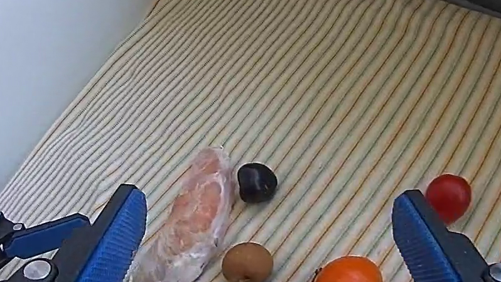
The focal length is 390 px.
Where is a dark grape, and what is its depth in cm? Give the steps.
Pixel: (256, 183)
Edge pixels: (257, 162), (257, 203)
Size in the image = 203 − 162 = 41 px
Actual size ≈ 2.5 cm
Distance from the camera = focal length × actual size ÷ size in the image = 390 × 2.5 ÷ 41 = 23.8 cm
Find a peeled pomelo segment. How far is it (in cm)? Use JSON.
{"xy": [187, 241], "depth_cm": 19.9}
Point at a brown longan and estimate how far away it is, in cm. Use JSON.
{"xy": [247, 264], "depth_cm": 18.9}
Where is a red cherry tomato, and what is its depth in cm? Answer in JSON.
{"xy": [449, 197], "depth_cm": 17.3}
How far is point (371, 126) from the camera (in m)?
0.235
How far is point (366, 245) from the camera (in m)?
0.190
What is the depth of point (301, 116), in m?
0.259
